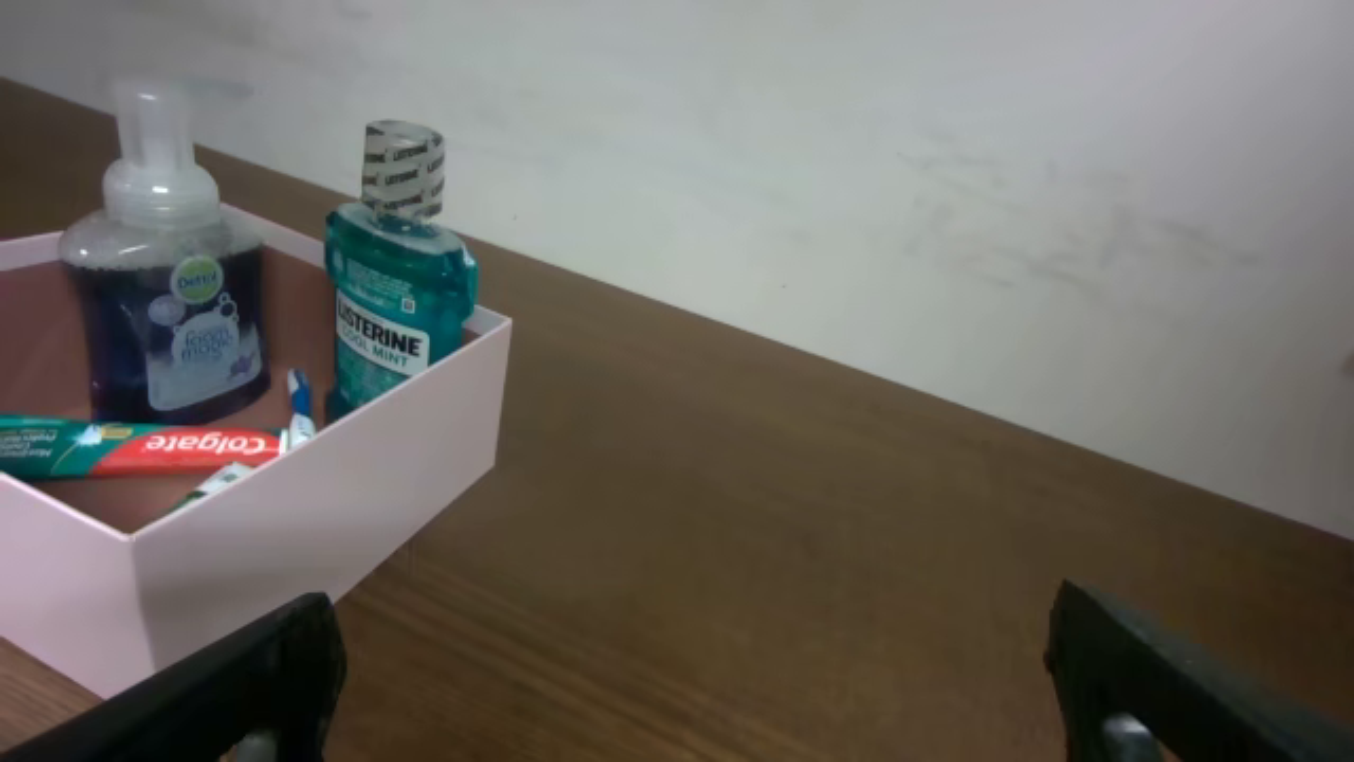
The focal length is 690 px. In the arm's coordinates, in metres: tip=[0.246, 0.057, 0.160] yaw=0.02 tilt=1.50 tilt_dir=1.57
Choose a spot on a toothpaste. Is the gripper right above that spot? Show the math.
Toothpaste: at (53, 447)
Where the gripper would land: below the picture
Error right in the picture: about -0.242 m
Error up in the picture: about 0.180 m
Picture right, in the arm's axes = (cos(yaw), sin(yaw)) = (cos(0.02), sin(0.02)) = (1.000, 0.020)
Picture up, in the arm's axes = (-sin(yaw), cos(yaw)) = (-0.020, 1.000)
Move = error right * picture right + error up * picture up = -0.242 * (1.000, 0.020) + 0.180 * (-0.020, 1.000) = (-0.246, 0.175) m
New position = tip + move = (0.246, 0.057) + (-0.246, 0.175) = (0.000, 0.232) m
Distance to move = sqrt((-0.246)^2 + 0.175^2) = 0.302 m
Lined up (within 0.02 m)? 0.302 >= 0.02, so no
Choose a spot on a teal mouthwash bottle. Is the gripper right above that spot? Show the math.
Teal mouthwash bottle: at (403, 267)
Where the gripper would land: below the picture
Error right in the picture: about -0.107 m
Error up in the picture: about 0.211 m
Picture right, in the arm's axes = (cos(yaw), sin(yaw)) = (cos(0.02), sin(0.02)) = (1.000, 0.020)
Picture up, in the arm's axes = (-sin(yaw), cos(yaw)) = (-0.020, 1.000)
Move = error right * picture right + error up * picture up = -0.107 * (1.000, 0.020) + 0.211 * (-0.020, 1.000) = (-0.111, 0.209) m
New position = tip + move = (0.246, 0.057) + (-0.111, 0.209) = (0.135, 0.266) m
Distance to move = sqrt((-0.111)^2 + 0.209^2) = 0.237 m
Lined up (within 0.02 m)? 0.237 >= 0.02, so no
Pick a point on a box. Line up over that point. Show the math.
Box: at (134, 581)
Where the gripper would land: below the picture
Error right in the picture: about -0.131 m
Error up in the picture: about 0.073 m
Picture right, in the arm's axes = (cos(yaw), sin(yaw)) = (cos(0.02), sin(0.02)) = (1.000, 0.020)
Picture up, in the arm's axes = (-sin(yaw), cos(yaw)) = (-0.020, 1.000)
Move = error right * picture right + error up * picture up = -0.131 * (1.000, 0.020) + 0.073 * (-0.020, 1.000) = (-0.132, 0.070) m
New position = tip + move = (0.246, 0.057) + (-0.132, 0.070) = (0.114, 0.127) m
Distance to move = sqrt((-0.132)^2 + 0.070^2) = 0.149 m
Lined up already (within 0.02 m)? 0.149 >= 0.02, so no
